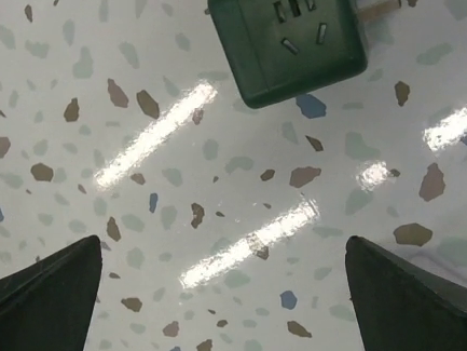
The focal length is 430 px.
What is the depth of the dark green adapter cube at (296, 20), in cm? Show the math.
Actual size: about 5.6 cm
Edge pixels: (223, 48), (351, 0)
Size in pixels = sqrt((351 - 223)^2 + (48 - 0)^2) = 137 px
Distance = focal length * actual size / size in pixels = 430 * 5.6 / 137 = 17.6 cm
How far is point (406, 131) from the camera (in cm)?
23.2
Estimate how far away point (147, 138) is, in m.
0.28
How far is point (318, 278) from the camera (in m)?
0.29
